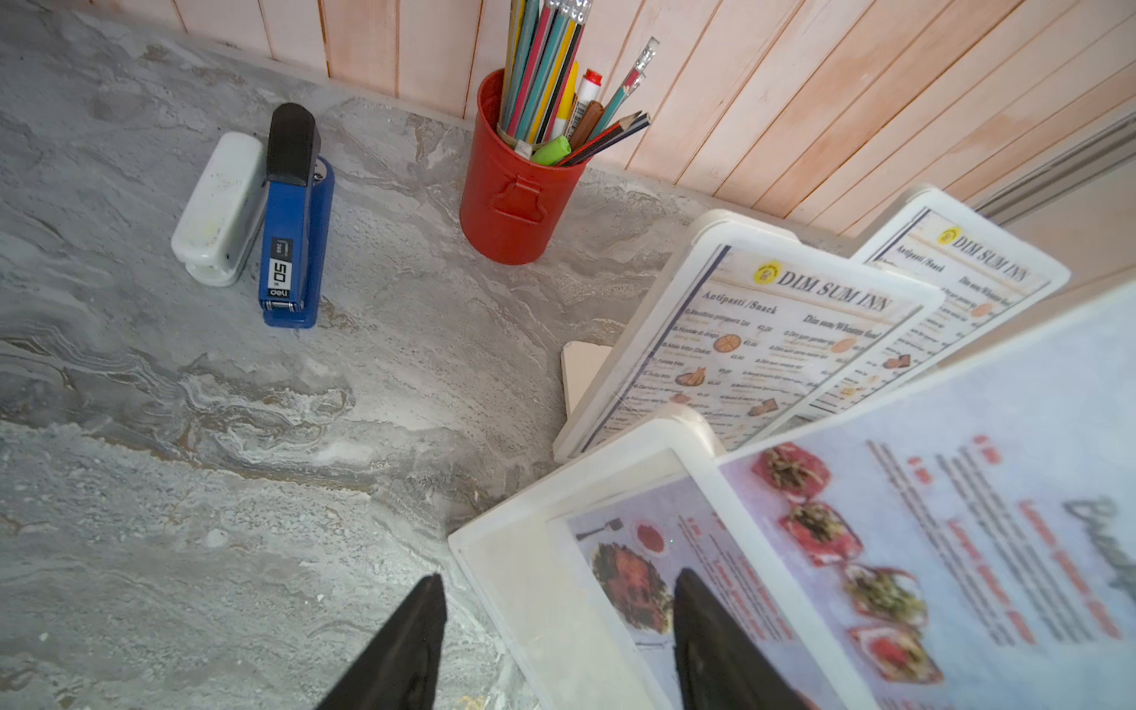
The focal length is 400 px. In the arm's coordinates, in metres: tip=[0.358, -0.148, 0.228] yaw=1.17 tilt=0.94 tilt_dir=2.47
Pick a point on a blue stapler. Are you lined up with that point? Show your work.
Blue stapler: at (296, 235)
Going straight down, the gripper lands at: (454, 568)
Error right in the image: about -0.133 m
Error up in the image: about 0.197 m
Image right, in the arm's axes = (cos(yaw), sin(yaw)) = (cos(1.17), sin(1.17)) = (0.390, 0.921)
Image up, in the arm's axes = (-sin(yaw), cos(yaw)) = (-0.921, 0.390)
Move = error right * image right + error up * image up = -0.133 * (0.390, 0.921) + 0.197 * (-0.921, 0.390) = (-0.233, -0.046) m
New position = tip + move = (0.358, -0.148) + (-0.233, -0.046) = (0.125, -0.194) m
Length of the move = sqrt((-0.233)^2 + (-0.046)^2) = 0.237 m
Lined up (within 0.02 m)? 0.237 >= 0.02, so no
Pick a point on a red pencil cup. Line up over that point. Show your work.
Red pencil cup: at (517, 190)
Going straight down, the gripper lands at: (454, 568)
Error right in the image: about 0.011 m
Error up in the image: about 0.239 m
Image right, in the arm's axes = (cos(yaw), sin(yaw)) = (cos(1.17), sin(1.17)) = (0.390, 0.921)
Image up, in the arm's axes = (-sin(yaw), cos(yaw)) = (-0.921, 0.390)
Move = error right * image right + error up * image up = 0.011 * (0.390, 0.921) + 0.239 * (-0.921, 0.390) = (-0.216, 0.103) m
New position = tip + move = (0.358, -0.148) + (-0.216, 0.103) = (0.142, -0.045) m
Length of the move = sqrt((-0.216)^2 + 0.103^2) = 0.239 m
Lined up before moving (within 0.02 m)? 0.239 >= 0.02, so no
